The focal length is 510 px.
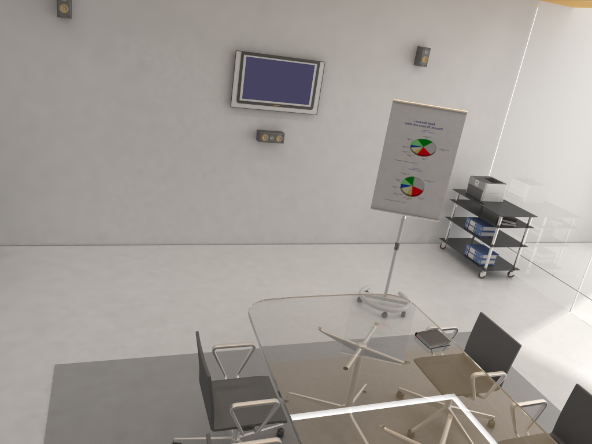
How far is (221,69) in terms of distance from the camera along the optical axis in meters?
5.41

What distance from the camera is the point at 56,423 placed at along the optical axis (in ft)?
10.8

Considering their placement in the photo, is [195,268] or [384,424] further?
[195,268]

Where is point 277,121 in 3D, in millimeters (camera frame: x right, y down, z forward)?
(-214, -1140, 5827)

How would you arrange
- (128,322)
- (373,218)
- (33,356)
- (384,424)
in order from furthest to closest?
1. (373,218)
2. (128,322)
3. (33,356)
4. (384,424)

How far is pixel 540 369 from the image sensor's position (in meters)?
4.67

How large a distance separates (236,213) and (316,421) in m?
3.75

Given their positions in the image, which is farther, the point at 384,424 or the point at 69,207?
the point at 69,207

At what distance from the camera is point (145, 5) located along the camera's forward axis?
4.95 m

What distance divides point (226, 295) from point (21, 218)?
232cm

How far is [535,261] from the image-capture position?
6315 mm

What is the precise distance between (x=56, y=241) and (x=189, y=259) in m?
1.44

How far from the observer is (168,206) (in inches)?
228

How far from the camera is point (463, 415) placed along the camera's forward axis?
283 centimetres

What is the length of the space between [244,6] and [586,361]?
4857 mm

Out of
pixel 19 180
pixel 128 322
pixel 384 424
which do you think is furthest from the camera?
pixel 19 180

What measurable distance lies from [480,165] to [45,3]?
5.48 m

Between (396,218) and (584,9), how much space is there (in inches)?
126

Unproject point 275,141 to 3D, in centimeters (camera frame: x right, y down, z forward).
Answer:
(-23, -91, 578)

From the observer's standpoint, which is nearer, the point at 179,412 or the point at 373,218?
the point at 179,412

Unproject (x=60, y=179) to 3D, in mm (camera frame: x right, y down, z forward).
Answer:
(-2438, -441, 5318)

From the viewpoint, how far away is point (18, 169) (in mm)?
5148

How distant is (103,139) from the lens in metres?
5.30
